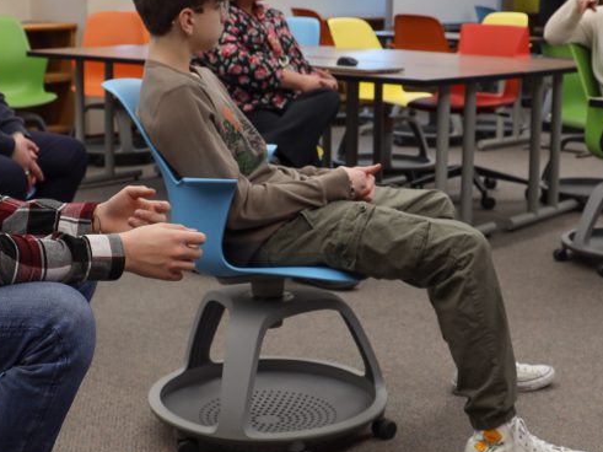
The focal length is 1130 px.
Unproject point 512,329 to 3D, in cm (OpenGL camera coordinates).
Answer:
(62, -31, -335)

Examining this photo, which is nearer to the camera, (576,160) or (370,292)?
(370,292)

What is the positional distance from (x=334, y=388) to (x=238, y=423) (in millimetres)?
405

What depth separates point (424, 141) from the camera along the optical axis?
5780mm

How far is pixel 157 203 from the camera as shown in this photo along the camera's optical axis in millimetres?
1843

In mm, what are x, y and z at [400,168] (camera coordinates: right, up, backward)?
(465, 267, -5360)

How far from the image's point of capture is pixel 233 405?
232 cm

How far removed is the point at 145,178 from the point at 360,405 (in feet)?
11.0

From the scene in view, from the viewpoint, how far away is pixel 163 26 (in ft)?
7.94

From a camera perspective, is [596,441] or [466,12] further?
[466,12]

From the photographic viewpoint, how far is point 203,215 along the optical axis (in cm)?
227

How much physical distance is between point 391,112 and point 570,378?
270cm

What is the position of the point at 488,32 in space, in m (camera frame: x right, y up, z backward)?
(0.92, 0.96, -5.71)

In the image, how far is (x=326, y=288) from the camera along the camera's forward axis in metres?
3.80

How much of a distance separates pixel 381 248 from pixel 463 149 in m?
2.23

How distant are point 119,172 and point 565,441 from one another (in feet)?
11.8

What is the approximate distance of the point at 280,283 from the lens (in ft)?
7.95

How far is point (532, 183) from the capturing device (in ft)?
15.8

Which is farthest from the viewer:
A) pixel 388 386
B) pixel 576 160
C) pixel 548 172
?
pixel 576 160

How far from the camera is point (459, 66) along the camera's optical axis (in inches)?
180

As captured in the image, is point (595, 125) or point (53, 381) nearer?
point (53, 381)

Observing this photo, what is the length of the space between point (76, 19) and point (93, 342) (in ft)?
17.8

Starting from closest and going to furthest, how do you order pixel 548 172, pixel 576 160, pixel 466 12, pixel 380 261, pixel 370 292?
pixel 380 261 → pixel 370 292 → pixel 548 172 → pixel 576 160 → pixel 466 12
